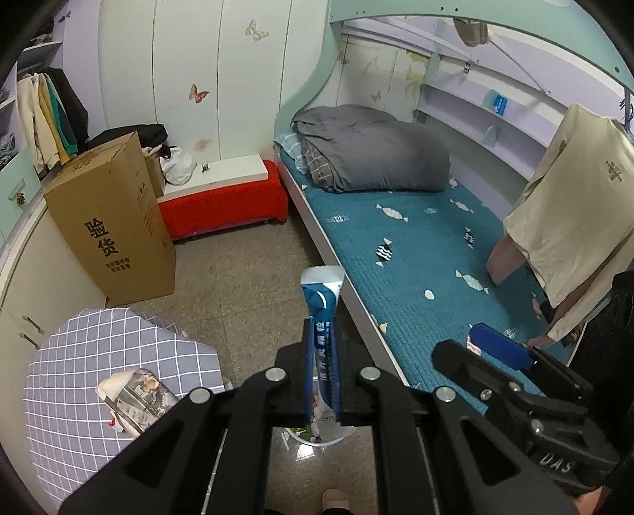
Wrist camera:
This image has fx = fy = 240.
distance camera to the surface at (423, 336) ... 0.713 m.
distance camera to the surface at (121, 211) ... 0.750 m.
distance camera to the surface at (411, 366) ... 0.646 m.
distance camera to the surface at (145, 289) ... 1.086 m.
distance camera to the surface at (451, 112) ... 1.340 m.
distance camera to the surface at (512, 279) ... 0.924 m.
